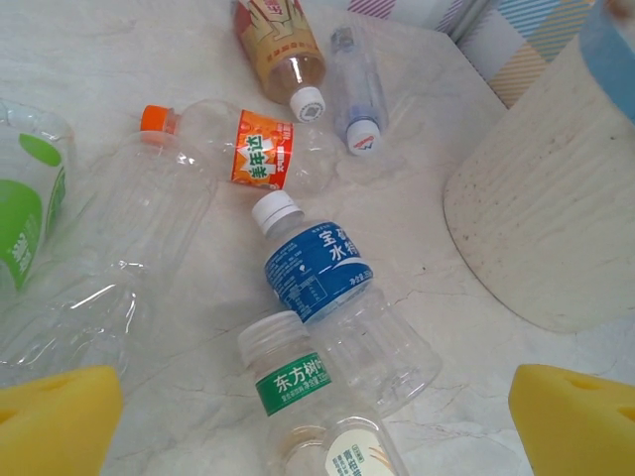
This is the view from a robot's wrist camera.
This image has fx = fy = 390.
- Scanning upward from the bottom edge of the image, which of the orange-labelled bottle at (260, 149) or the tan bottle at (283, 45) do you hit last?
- the tan bottle
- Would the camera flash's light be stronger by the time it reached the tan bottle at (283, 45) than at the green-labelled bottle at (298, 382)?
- no
